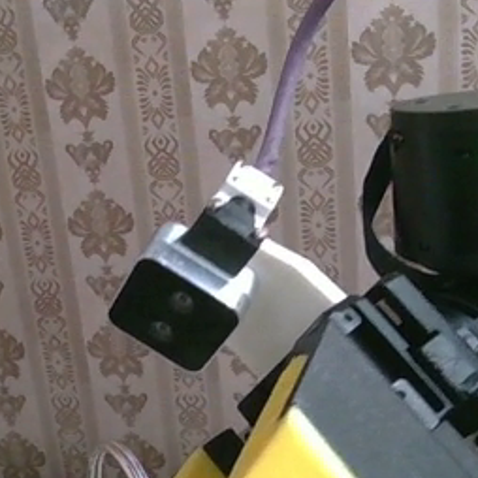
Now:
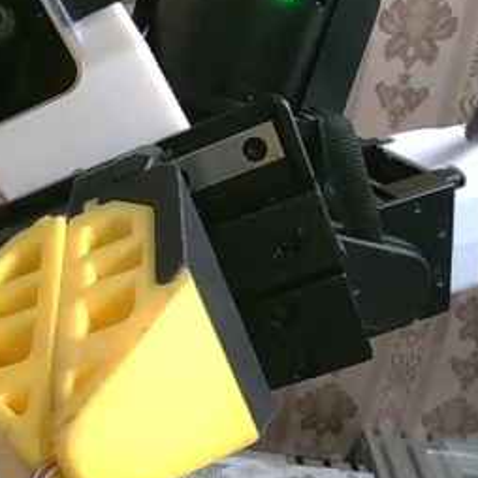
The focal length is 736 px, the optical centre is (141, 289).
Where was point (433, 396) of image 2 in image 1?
out of view
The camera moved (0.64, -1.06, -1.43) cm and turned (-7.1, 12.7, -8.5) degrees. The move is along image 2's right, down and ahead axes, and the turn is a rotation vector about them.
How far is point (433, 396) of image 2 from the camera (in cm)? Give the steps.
In image 1: out of view, so can't triangulate
Depth ≈ 79.6 cm
